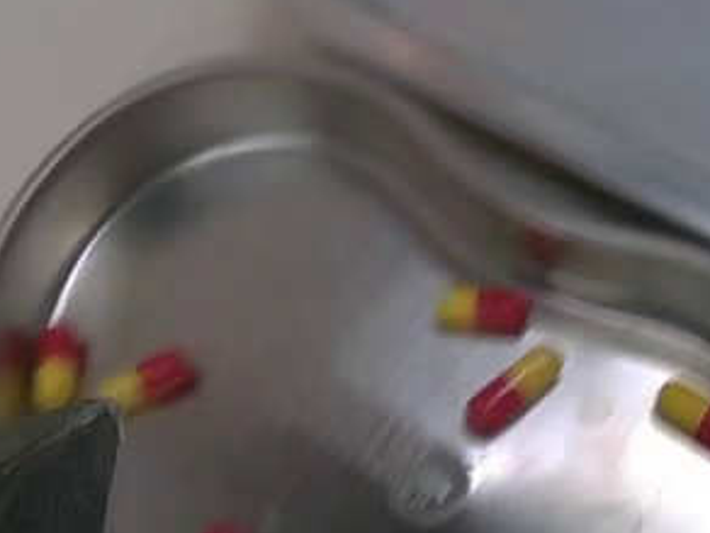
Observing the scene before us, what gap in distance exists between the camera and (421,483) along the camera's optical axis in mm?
184

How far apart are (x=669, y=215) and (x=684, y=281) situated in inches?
0.49

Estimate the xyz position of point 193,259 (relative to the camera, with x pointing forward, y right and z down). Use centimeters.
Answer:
(21.3, -3.5, -0.1)

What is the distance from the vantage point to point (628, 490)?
0.173m

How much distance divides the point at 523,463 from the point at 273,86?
0.324ft

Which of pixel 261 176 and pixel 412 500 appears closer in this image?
pixel 412 500

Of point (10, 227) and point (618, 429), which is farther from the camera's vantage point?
point (10, 227)

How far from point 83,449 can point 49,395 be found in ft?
0.361

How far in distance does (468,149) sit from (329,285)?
41mm

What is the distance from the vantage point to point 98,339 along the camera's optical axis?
0.672 ft

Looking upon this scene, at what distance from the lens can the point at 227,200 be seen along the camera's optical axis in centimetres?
21.8

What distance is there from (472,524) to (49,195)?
0.374 feet

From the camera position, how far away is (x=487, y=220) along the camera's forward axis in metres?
0.196

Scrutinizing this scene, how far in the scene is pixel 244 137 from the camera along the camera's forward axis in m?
0.220

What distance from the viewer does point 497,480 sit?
0.591 ft

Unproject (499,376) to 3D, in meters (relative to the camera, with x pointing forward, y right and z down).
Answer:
(0.187, 0.029, 0.022)

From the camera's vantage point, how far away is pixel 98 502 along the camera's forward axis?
0.095 metres

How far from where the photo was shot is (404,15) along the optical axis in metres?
0.241

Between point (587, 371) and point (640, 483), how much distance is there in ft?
0.079

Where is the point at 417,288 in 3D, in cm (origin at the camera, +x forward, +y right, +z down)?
(20.1, 1.4, 0.5)
